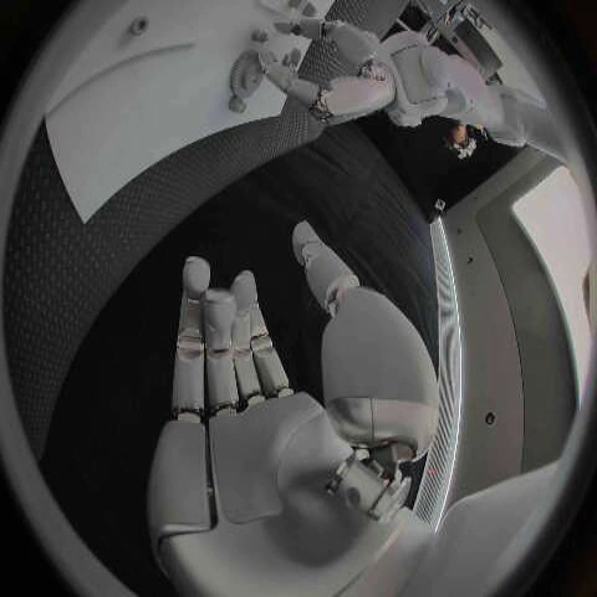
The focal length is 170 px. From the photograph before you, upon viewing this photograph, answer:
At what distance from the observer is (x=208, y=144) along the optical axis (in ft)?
0.66

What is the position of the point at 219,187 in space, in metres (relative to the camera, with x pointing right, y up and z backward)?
(-0.159, 0.190, -0.310)

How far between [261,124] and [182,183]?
19.6 centimetres

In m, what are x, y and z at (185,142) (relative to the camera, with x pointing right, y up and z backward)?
(-0.144, 0.166, -0.159)

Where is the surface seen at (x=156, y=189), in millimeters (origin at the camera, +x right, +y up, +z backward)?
(-191, 120, -167)

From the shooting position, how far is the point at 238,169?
1.075ft

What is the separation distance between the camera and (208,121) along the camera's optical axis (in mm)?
165

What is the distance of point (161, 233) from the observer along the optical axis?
0.752 ft

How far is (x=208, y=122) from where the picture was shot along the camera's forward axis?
16.6 centimetres

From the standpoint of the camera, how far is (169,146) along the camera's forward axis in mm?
141

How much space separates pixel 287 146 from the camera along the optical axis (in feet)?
1.52

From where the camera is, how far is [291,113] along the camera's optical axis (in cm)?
33.4

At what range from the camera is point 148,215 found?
18.1cm
